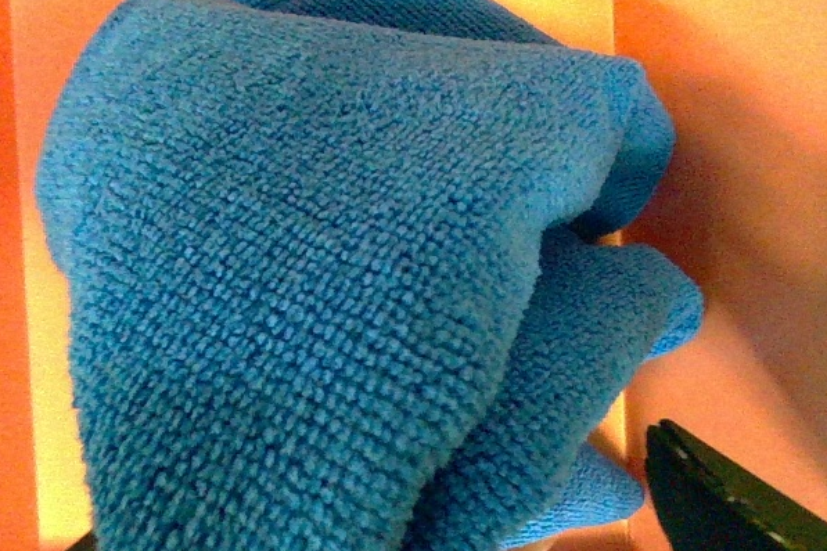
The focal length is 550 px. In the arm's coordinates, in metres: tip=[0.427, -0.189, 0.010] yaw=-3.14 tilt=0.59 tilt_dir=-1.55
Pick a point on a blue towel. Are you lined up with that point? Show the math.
Blue towel: at (322, 277)
Going straight down, the gripper lands at: (434, 435)
Offset right in the picture ~ -0.017 m
Offset up in the picture ~ 0.023 m
Picture right, in the arm's axes = (cos(yaw), sin(yaw)) = (cos(-3.14), sin(-3.14)) = (-1.000, -0.002)
Picture up, in the arm's axes = (-sin(yaw), cos(yaw)) = (0.002, -1.000)
Move = offset right * picture right + offset up * picture up = -0.017 * (-1.000, -0.002) + 0.023 * (0.002, -1.000) = (0.017, -0.023) m
Goal = tip + move = (0.427, -0.189) + (0.017, -0.023) = (0.444, -0.212) m
Length of the move = sqrt(0.017**2 + (-0.023)**2) = 0.029 m
Lined up (within 0.02 m)? 0.029 >= 0.02, so no
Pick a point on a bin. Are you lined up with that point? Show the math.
Bin: at (723, 139)
Going straight down, the gripper lands at: (434, 435)
Offset right in the picture ~ 0.072 m
Offset up in the picture ~ 0.069 m
Picture right, in the arm's axes = (cos(yaw), sin(yaw)) = (cos(-3.14), sin(-3.14)) = (-1.000, -0.002)
Picture up, in the arm's axes = (-sin(yaw), cos(yaw)) = (0.002, -1.000)
Move = offset right * picture right + offset up * picture up = 0.072 * (-1.000, -0.002) + 0.069 * (0.002, -1.000) = (-0.072, -0.069) m
Goal = tip + move = (0.427, -0.189) + (-0.072, -0.069) = (0.355, -0.258) m
Length of the move = sqrt((-0.072)**2 + (-0.069)**2) = 0.100 m
Lined up (within 0.02 m)? 0.100 >= 0.02, so no
